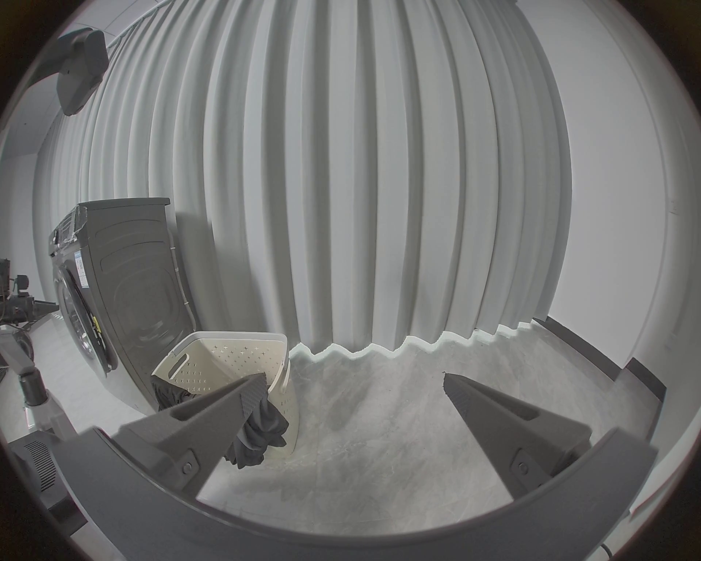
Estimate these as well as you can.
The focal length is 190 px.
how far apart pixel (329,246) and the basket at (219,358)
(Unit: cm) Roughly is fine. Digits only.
63
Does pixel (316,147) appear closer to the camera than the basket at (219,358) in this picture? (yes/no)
no
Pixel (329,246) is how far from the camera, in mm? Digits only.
838
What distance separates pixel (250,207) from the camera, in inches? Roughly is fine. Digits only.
29
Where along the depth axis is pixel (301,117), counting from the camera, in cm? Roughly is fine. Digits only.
59
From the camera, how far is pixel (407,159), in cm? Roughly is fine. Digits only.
67
